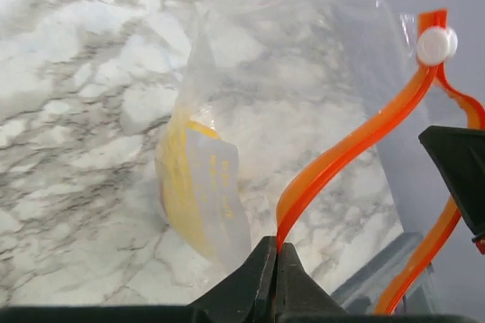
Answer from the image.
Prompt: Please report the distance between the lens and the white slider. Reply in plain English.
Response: Its depth is about 0.146 m.

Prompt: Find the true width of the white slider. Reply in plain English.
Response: It measures about 0.016 m.

